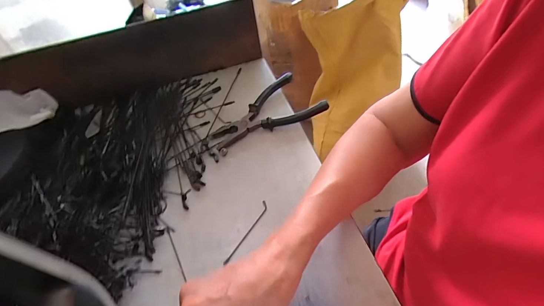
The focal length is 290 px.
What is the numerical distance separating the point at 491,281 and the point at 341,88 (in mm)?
936

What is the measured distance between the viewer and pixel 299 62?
1.24 metres

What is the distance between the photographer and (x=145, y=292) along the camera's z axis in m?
0.30

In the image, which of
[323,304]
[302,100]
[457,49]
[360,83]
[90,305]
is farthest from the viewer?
[302,100]

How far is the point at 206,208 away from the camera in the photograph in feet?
1.19

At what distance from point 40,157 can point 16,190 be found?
0.179 ft

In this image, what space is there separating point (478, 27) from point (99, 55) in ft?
1.73

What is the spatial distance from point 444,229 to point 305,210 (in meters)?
0.11

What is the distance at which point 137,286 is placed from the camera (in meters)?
0.31

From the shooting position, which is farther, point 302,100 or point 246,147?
point 302,100

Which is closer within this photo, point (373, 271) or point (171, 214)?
point (373, 271)

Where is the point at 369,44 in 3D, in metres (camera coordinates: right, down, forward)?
(0.326, -0.364, 0.979)

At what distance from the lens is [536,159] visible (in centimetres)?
18.7

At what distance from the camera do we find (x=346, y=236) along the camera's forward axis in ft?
1.12

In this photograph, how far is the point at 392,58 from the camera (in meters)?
1.02

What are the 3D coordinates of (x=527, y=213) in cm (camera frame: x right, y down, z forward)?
(16.3, 3.9, 18.6)

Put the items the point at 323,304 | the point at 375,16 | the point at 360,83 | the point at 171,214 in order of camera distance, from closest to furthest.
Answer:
the point at 323,304
the point at 171,214
the point at 375,16
the point at 360,83

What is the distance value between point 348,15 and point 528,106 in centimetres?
78.6

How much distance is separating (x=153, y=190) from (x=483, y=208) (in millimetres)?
346

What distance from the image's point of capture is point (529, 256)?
0.18 m

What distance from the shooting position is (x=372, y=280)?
0.976 ft

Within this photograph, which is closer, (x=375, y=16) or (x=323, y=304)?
(x=323, y=304)

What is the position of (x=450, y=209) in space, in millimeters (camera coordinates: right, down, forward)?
(143, 45, 235)
